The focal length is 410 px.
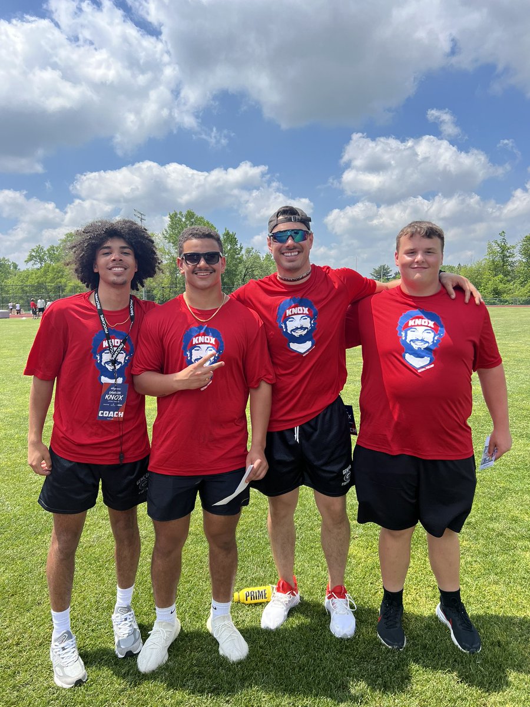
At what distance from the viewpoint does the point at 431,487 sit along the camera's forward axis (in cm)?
244

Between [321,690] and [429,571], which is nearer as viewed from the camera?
[321,690]

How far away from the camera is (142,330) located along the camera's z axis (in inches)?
95.7

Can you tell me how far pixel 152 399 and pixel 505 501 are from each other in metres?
6.75

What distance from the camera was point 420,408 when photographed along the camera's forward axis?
7.84ft

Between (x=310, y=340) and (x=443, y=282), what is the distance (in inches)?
34.9

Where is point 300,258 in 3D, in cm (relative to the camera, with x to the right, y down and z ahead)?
(24, -63, 271)

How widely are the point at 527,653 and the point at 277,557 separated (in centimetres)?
158

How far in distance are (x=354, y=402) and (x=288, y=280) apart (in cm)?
564

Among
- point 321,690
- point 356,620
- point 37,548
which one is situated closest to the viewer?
point 321,690

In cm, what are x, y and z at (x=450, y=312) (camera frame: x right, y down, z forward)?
(109, -24, 240)

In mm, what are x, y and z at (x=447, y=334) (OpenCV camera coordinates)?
(1052, -110, 2361)

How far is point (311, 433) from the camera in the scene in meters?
2.67

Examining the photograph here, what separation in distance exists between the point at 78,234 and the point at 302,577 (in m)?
3.00

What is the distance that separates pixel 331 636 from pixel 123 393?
6.57 ft

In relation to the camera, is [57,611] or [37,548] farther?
[37,548]

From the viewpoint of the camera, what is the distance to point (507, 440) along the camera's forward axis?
2.61 meters

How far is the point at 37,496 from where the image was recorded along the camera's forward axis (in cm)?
445

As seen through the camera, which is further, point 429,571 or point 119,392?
point 429,571

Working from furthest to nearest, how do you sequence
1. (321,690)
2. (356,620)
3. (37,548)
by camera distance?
1. (37,548)
2. (356,620)
3. (321,690)

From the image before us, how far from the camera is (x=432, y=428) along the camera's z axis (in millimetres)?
2393

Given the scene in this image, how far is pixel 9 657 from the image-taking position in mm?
2406

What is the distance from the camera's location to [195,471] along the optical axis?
2373 millimetres
